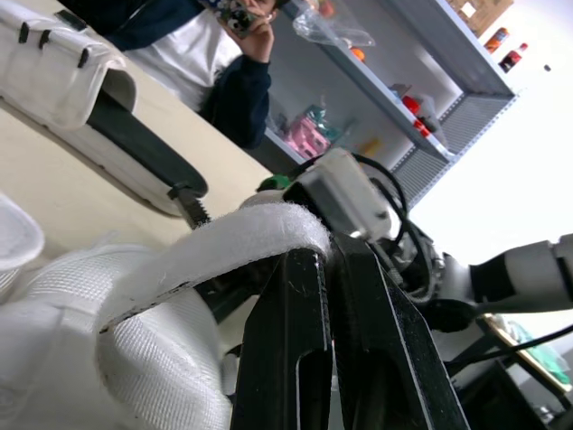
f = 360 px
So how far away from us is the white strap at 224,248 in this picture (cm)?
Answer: 7.9
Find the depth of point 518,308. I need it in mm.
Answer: 325
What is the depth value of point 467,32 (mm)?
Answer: 1372
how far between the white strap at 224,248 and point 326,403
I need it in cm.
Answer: 3.7
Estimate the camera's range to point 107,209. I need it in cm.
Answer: 27.3
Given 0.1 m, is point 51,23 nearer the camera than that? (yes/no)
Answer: No.
